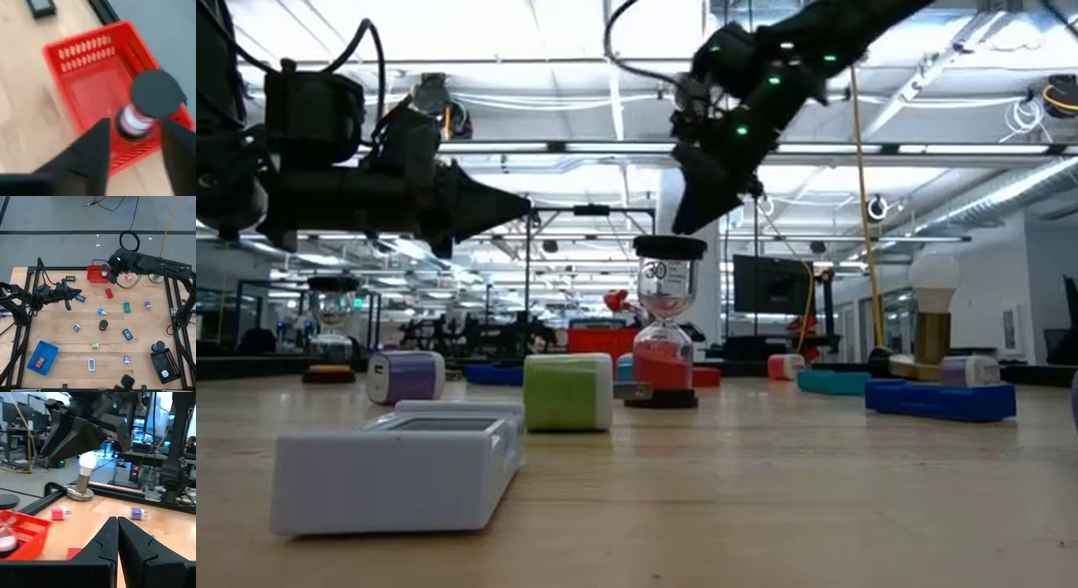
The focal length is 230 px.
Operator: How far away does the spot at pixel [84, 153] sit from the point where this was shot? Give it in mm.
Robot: 71 millimeters
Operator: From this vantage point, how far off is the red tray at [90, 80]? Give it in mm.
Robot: 307 millimeters
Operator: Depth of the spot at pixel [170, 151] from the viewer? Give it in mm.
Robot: 89 millimeters
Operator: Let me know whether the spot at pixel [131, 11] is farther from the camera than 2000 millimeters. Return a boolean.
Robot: false
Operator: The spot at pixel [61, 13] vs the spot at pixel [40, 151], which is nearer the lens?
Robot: the spot at pixel [40, 151]
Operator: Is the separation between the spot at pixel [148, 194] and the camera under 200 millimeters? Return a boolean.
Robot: false
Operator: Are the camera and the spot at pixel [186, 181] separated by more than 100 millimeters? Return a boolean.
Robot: false
